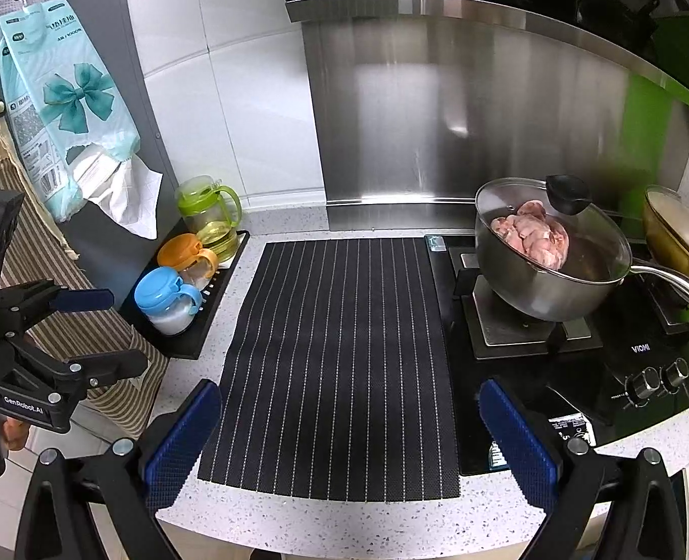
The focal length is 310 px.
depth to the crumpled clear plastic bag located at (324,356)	crumpled clear plastic bag not visible
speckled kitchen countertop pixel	(297,522)
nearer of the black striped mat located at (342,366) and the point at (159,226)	the black striped mat located at (342,366)
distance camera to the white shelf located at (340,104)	no white shelf in this image
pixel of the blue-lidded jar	(165,300)
